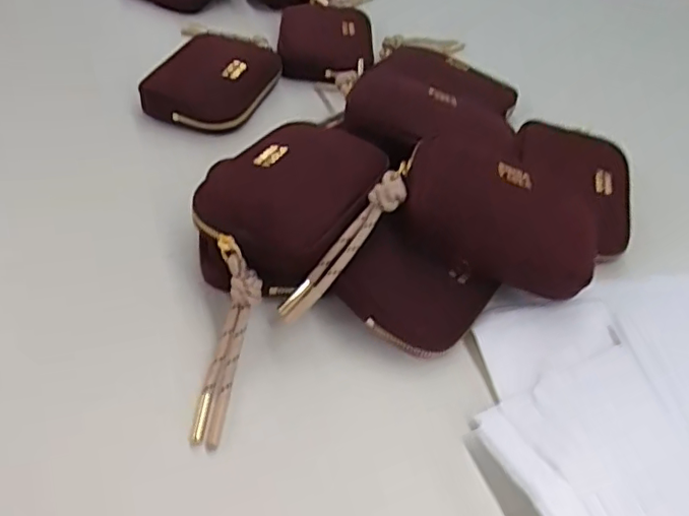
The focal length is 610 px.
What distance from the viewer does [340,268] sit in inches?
12.88

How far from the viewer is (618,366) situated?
1.068 ft

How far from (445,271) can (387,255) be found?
0.035 m

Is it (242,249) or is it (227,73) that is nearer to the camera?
(242,249)

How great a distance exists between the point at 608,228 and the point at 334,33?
291 millimetres

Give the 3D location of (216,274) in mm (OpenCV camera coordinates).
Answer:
(-70, 9, 337)

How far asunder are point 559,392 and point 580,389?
0.011m

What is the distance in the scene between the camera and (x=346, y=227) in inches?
13.14

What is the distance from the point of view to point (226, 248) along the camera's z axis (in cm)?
32.7

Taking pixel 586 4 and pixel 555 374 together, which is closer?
pixel 555 374

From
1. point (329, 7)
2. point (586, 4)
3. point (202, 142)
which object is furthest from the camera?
point (586, 4)

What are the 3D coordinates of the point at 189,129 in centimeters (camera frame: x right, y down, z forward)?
(-11.5, -9.6, 45.7)

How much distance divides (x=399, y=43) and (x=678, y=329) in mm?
329

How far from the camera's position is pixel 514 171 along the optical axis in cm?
35.9

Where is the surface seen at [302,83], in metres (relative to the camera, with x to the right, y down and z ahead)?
(-0.036, -0.148, 0.521)

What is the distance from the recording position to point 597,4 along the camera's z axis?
2.754 feet

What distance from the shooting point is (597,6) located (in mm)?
840

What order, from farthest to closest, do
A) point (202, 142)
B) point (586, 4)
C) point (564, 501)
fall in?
point (586, 4)
point (202, 142)
point (564, 501)

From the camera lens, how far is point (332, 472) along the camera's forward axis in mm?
352

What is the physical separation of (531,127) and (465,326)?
0.186 meters

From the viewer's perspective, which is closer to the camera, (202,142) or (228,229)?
(228,229)

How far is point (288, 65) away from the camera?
0.516 m

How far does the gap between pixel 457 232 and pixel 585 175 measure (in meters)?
0.126
